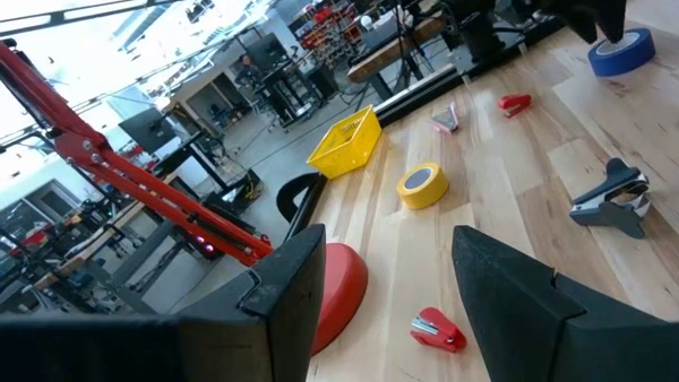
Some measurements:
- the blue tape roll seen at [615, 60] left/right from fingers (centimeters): right 27.2
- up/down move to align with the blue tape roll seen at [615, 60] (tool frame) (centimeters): up 4.6
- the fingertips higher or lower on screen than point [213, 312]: higher
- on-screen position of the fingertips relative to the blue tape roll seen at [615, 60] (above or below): below
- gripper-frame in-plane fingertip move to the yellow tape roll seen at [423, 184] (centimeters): right 5.9 / down 9.6
